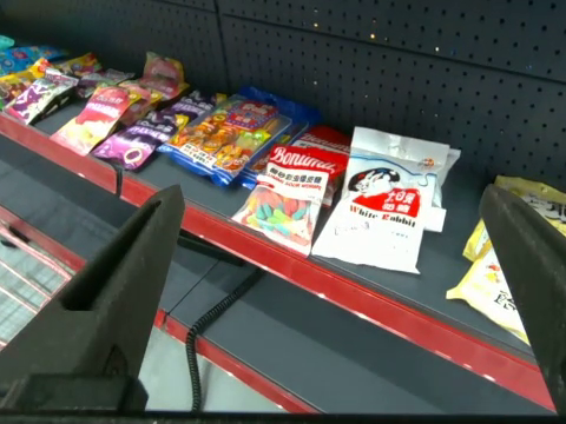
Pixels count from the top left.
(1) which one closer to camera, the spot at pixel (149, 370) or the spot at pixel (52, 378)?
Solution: The spot at pixel (52, 378), it seems.
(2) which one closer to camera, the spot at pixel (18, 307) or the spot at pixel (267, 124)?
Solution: The spot at pixel (267, 124), it seems.
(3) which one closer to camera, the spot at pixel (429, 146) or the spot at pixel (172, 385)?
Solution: The spot at pixel (429, 146), it seems.
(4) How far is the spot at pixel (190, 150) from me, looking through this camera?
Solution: It's about 64.4cm away.
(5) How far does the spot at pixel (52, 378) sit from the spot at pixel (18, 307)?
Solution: That's roughly 126.0cm.
